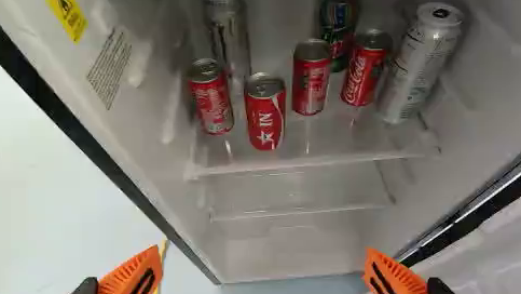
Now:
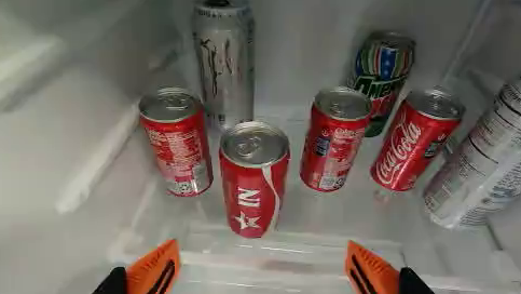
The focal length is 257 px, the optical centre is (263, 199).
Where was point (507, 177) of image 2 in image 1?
[416, 80]
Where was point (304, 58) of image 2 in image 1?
[281, 20]
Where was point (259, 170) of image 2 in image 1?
[270, 100]
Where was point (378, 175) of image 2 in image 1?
[345, 97]
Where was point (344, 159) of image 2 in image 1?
[320, 89]
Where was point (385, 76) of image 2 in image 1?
[341, 24]
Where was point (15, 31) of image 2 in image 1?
[136, 40]
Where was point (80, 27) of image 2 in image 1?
[151, 30]
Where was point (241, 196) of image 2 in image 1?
[261, 119]
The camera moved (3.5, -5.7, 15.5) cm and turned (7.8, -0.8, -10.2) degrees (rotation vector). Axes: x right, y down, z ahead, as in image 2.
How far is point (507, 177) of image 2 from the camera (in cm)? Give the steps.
Match in image 1: (416, 80)
Lens distortion: small
With the camera's turn undone = (416, 80) rotated by (-7.8, 0.8, 10.2) degrees = (429, 147)
Shift in x = 429 − 507 = -78 px
Pixels from centre = 429 − 263 = 166 px
Depth = (focal length × move right − pixels from centre × move ahead) / shift = (257 × 3.5 − 166 × 15.5) / (-78) = (899.5 − 2573) / (-78) = -1673.5 / (-78) = 21.5 cm
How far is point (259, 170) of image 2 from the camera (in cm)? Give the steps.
Match in image 1: (270, 100)
Lens distortion: small
With the camera's turn undone = (270, 100) rotated by (-7.8, 0.8, 10.2) degrees = (287, 141)
Shift in y = 141 − 170 = -29 px
Pixels from centre = 141 − 199 = -58 px
Depth = (focal length × move down − pixels from centre × move ahead) / shift = (257 × (-5.7) − (-58) × 15.5) / (-29) = (-1464.9 − (-899)) / (-29) = -565.9 / (-29) = 19.5 cm
